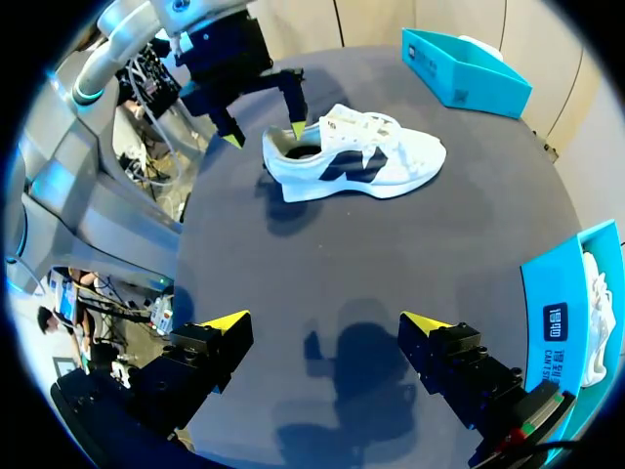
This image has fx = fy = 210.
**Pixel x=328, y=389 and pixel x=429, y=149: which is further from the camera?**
Pixel x=429, y=149

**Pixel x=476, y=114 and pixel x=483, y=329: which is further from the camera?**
Pixel x=476, y=114

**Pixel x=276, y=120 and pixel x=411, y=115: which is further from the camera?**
Pixel x=276, y=120

